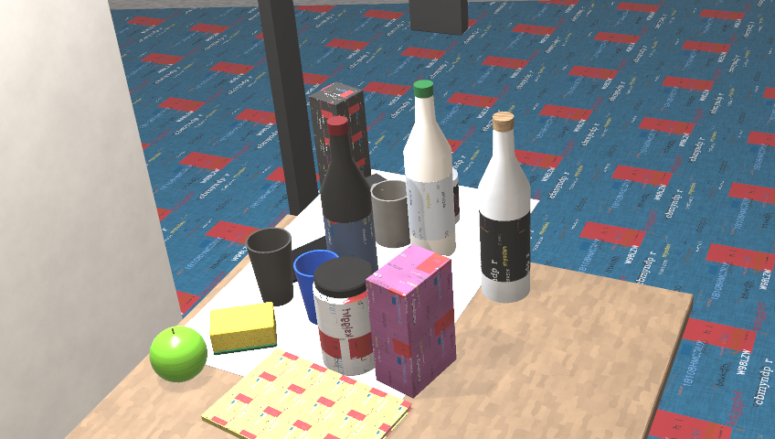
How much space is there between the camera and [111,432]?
1.356 meters

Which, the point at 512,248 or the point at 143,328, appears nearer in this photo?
the point at 512,248

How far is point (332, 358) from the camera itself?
1400mm

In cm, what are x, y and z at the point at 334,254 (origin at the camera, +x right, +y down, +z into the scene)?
(-7.9, 5.3, 150.0)

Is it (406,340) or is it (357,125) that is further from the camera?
(357,125)

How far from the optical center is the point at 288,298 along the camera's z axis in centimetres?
156.8

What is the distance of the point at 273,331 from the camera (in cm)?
146.6

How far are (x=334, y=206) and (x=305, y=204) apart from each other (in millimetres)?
1787

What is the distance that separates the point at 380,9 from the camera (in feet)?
15.864

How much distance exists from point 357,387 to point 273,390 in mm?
118

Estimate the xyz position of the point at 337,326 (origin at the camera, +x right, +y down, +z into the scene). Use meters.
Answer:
(-0.068, 0.146, 1.360)

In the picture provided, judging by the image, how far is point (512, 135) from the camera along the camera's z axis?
1.409m

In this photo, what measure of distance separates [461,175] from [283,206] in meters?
0.617

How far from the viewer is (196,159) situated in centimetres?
366.6

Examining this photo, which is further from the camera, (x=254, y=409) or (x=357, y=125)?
(x=357, y=125)

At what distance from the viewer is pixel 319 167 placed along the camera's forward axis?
180.3 cm

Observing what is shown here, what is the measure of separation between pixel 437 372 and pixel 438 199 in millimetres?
308
